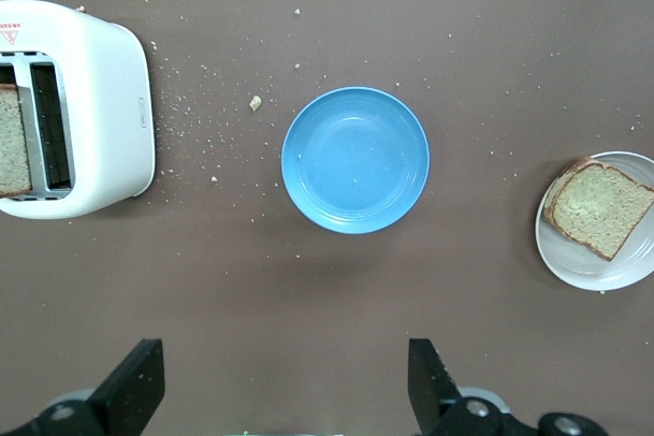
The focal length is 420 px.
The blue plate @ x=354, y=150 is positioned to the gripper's right.
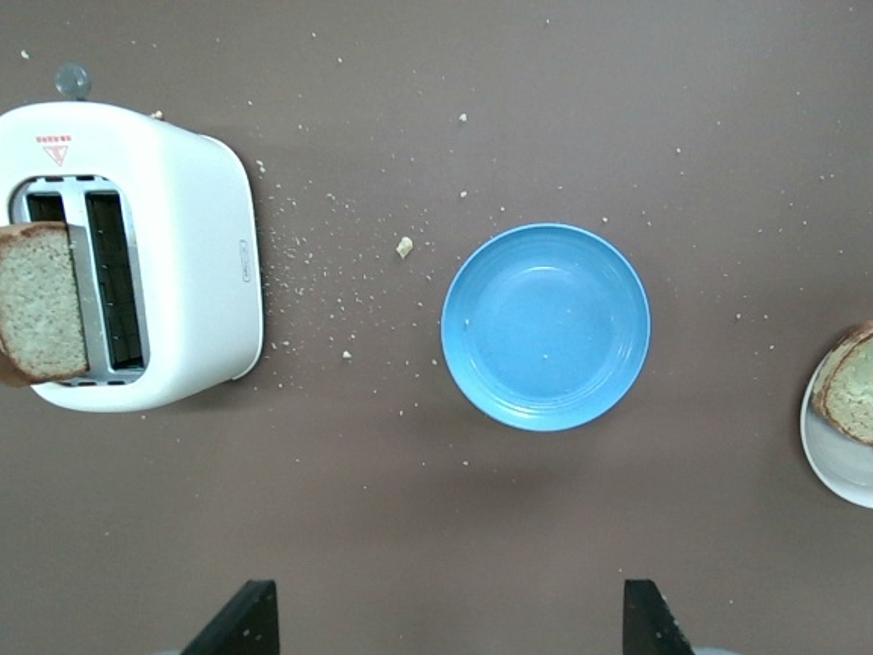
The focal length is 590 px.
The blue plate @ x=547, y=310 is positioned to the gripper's right.
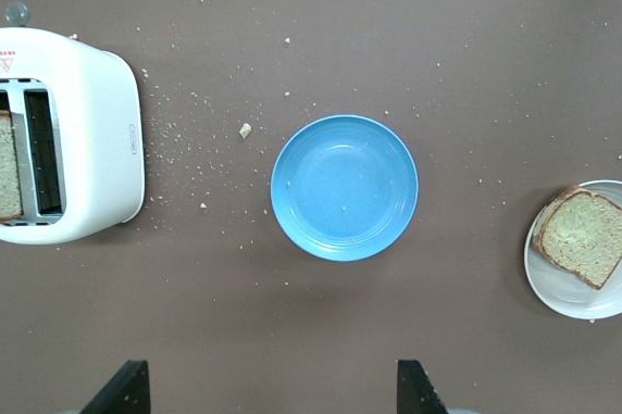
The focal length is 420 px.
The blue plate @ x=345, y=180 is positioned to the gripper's right.
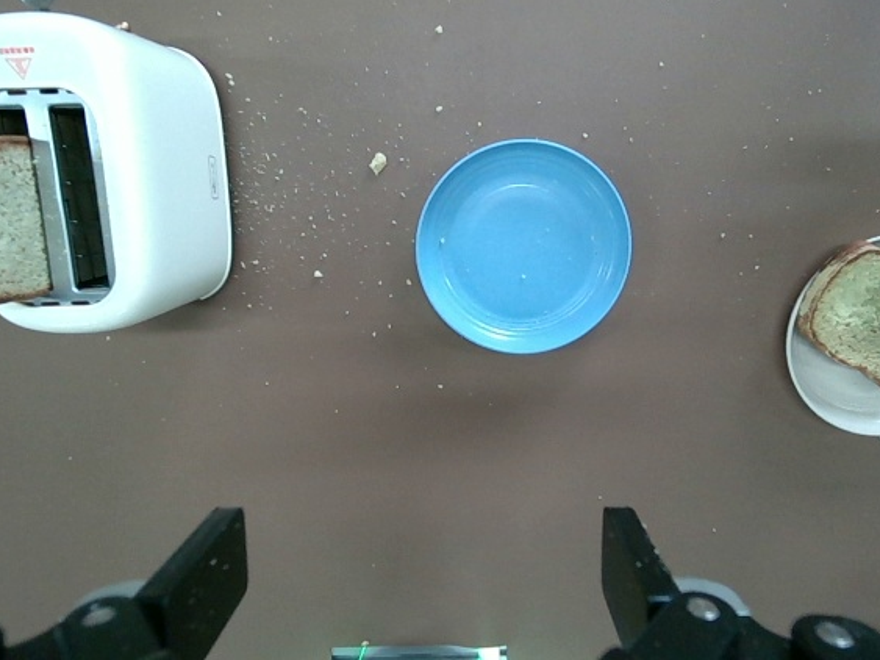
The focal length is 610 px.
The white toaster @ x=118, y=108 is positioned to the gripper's left.
